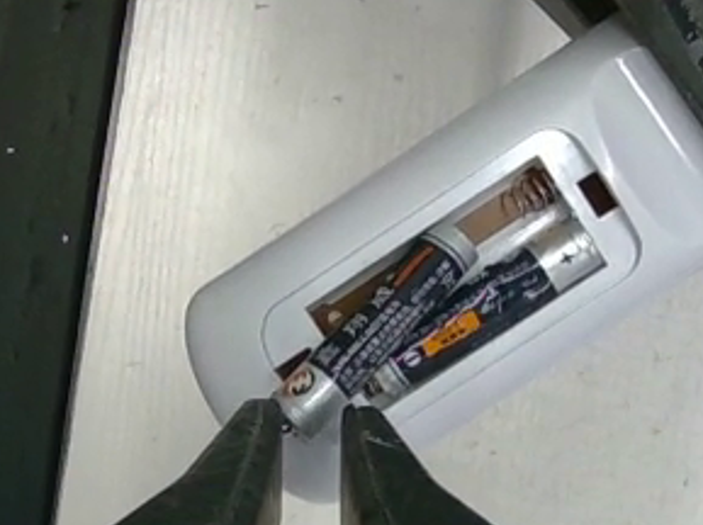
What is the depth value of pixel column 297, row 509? It's about 31.7 centimetres away.
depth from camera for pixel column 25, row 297 31.8 centimetres, roughly.
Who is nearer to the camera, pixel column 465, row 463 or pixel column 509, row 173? Pixel column 509, row 173 is closer to the camera.
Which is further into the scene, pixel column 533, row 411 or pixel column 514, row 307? Pixel column 533, row 411 is the more distant one.
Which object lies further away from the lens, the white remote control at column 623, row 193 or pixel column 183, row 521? That would be the white remote control at column 623, row 193.
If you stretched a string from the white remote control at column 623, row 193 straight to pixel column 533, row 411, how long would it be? Just about 17.6 centimetres.
